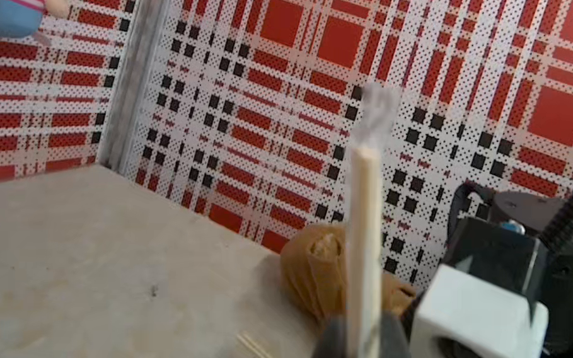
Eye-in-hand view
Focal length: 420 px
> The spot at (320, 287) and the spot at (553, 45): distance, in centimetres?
That's roughly 46.2cm.
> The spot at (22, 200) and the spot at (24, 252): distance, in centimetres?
That's roughly 12.7cm.
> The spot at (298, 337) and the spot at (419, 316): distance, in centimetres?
That's roughly 42.2cm.
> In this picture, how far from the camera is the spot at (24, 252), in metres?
0.554m from the camera.
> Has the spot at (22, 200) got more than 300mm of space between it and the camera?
Yep.
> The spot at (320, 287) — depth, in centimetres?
Maybe 51.8cm.
